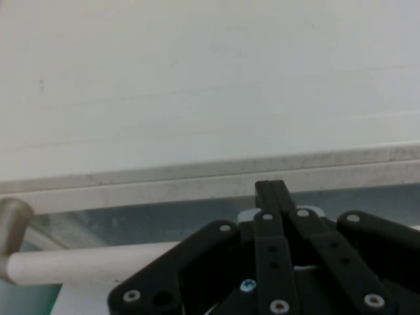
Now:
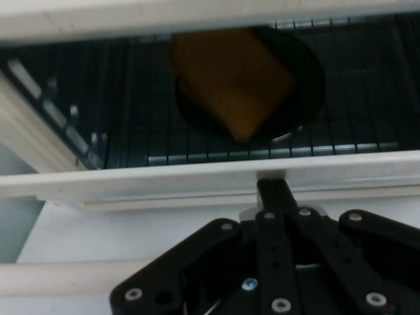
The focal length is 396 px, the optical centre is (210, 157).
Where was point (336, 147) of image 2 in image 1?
hidden
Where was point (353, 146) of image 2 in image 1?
hidden
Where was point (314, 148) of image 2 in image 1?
hidden
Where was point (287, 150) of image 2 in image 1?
hidden
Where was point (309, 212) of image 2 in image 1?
on the gripper
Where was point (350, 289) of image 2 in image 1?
on the gripper
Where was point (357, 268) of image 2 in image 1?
on the gripper
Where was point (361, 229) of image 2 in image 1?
on the gripper
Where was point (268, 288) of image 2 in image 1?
on the gripper
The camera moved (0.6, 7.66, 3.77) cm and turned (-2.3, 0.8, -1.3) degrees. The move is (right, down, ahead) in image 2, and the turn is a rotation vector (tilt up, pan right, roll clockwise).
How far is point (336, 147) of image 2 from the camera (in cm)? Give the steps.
Same point in image 1: hidden, so can't triangulate
Estimated depth ≈ 43.6 cm
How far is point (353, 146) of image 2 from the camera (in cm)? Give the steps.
Same point in image 1: hidden, so can't triangulate
Estimated depth ≈ 43.4 cm
